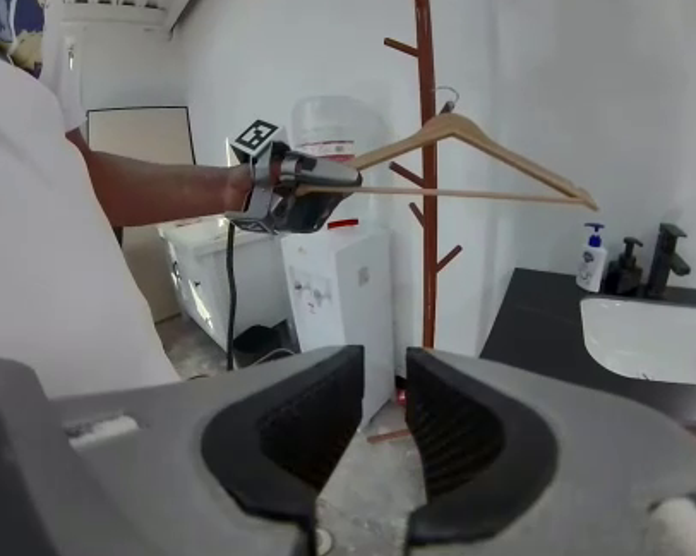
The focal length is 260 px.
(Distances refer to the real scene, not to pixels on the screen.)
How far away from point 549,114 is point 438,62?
36.8cm

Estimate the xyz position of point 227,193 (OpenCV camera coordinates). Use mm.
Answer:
(-168, -109, 331)

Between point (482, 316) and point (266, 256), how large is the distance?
1.134 meters

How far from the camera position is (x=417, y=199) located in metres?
0.815

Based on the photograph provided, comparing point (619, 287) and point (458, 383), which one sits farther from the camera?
point (619, 287)

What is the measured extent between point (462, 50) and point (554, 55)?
10.46 inches

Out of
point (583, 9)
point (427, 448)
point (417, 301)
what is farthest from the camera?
point (417, 301)

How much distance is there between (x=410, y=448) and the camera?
100.6cm

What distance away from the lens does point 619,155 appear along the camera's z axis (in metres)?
0.379

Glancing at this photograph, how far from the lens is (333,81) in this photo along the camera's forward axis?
2.707ft

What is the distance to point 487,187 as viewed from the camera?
64.9 centimetres

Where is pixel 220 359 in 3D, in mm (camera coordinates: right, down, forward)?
(-802, 530, 1613)

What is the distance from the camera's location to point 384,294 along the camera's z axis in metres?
1.009

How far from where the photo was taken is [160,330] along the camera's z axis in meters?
1.923

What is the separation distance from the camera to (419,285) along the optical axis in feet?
3.139

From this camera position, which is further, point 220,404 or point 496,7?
point 496,7

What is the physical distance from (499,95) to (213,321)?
160.9cm

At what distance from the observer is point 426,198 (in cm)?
52.6

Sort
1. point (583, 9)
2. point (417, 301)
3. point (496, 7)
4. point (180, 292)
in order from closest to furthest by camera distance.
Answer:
point (583, 9)
point (496, 7)
point (417, 301)
point (180, 292)

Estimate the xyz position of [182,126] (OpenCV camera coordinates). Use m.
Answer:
(-1.530, -1.252, 1.892)

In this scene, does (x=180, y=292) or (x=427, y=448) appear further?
(x=180, y=292)

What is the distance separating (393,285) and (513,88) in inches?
31.78

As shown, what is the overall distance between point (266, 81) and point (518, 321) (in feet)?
4.774
